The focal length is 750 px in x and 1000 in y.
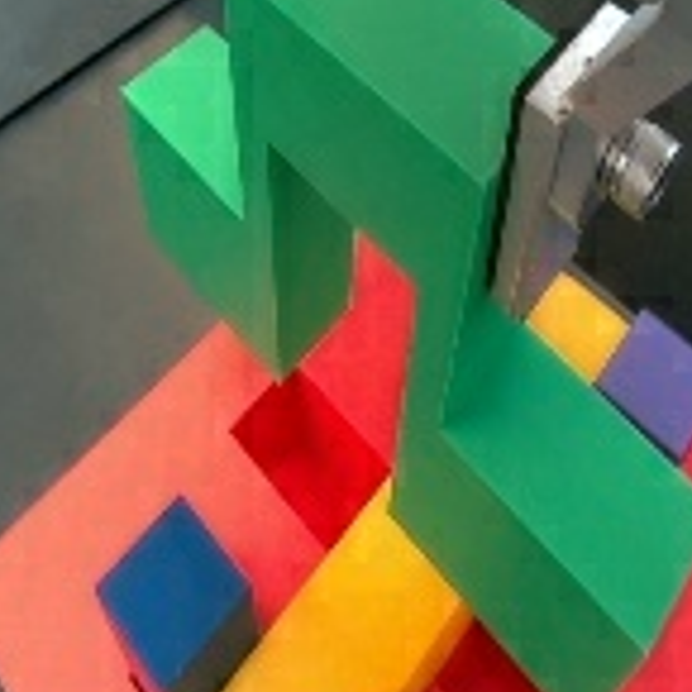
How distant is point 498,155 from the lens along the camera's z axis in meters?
0.116

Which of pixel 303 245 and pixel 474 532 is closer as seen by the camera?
pixel 474 532

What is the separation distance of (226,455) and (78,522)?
0.180 ft

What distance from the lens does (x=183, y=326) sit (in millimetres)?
374

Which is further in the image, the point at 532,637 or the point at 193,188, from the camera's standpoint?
the point at 193,188

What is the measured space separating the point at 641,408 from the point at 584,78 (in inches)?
5.43

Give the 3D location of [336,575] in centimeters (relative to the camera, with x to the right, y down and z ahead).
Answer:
(-0.3, 5.2, 22.9)

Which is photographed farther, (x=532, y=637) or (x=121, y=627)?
(x=121, y=627)

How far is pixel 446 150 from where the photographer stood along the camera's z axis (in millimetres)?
117

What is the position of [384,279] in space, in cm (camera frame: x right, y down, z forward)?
(1.6, -2.2, 31.7)

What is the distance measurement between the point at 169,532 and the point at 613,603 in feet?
0.386

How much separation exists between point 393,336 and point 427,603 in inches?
3.93

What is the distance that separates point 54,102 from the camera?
17.65 inches

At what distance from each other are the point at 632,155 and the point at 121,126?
383 millimetres

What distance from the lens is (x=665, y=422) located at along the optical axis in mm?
221

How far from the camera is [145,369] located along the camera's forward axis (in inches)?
14.25

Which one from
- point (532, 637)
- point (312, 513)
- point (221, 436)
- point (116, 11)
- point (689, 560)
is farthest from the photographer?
point (116, 11)

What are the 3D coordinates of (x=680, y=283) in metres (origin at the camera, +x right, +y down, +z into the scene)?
(0.160, -0.022, 0.352)

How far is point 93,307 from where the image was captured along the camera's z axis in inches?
14.92

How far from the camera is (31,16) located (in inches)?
17.50

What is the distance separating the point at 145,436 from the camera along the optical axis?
0.284 metres

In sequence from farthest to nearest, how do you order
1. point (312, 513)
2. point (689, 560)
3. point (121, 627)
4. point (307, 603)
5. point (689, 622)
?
point (312, 513) > point (689, 622) > point (307, 603) > point (121, 627) > point (689, 560)
